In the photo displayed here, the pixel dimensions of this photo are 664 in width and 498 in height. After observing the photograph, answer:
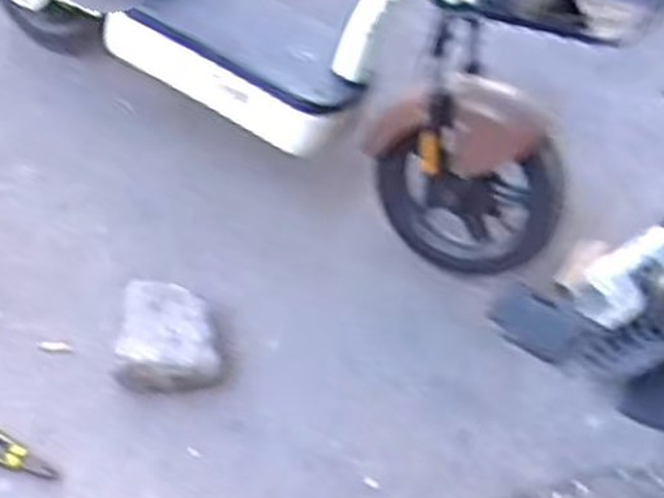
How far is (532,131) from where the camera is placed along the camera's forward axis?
1802mm

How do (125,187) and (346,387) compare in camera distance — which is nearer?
(346,387)

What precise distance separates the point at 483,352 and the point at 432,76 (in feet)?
1.604

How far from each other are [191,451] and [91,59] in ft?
3.257

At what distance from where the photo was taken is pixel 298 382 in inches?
68.03

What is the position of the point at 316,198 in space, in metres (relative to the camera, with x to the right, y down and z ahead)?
(-0.035, -0.097, 2.019)

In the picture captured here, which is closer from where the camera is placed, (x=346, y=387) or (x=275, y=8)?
(x=346, y=387)

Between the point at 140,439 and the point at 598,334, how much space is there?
832 millimetres

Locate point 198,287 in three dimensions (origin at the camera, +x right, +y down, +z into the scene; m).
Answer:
(-0.241, 0.069, 1.811)

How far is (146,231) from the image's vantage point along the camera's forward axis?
1904 millimetres

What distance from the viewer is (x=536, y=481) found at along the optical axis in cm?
170.0

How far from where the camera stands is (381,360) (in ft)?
5.890

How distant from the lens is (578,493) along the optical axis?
5.558 ft

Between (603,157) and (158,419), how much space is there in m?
1.188

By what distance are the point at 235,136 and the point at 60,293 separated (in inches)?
19.61

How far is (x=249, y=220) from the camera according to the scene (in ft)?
6.488

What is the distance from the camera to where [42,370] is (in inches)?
65.65

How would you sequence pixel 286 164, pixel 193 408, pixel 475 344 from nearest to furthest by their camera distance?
1. pixel 193 408
2. pixel 475 344
3. pixel 286 164

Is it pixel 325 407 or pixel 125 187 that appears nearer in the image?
pixel 325 407

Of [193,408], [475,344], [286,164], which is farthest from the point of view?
[286,164]

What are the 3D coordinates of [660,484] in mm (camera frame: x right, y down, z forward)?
(527, 386, 1718)

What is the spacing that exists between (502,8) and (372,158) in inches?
16.78

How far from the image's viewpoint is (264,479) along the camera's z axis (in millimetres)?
1596
